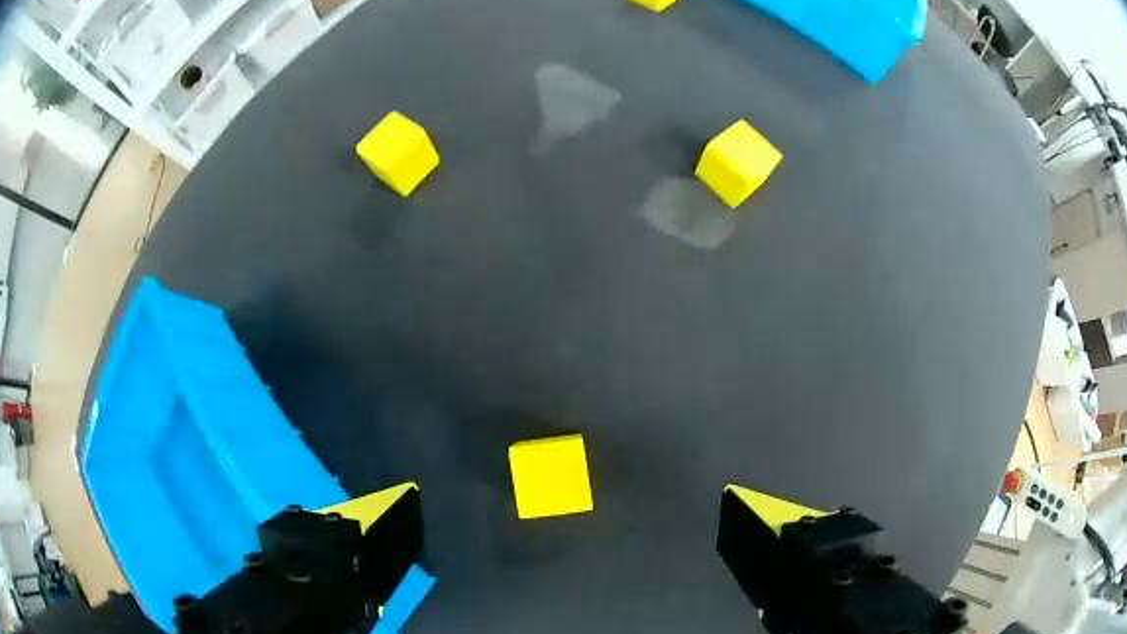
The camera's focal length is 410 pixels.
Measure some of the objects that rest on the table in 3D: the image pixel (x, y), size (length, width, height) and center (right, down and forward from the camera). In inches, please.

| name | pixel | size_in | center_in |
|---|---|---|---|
| yellow cube | [735, 163] | [1.4, 1.3, 1.1] | [3.7, -3.2, 7.8] |
| yellow cube | [397, 148] | [1.3, 1.3, 1.2] | [-3.6, -3.5, 8.1] |

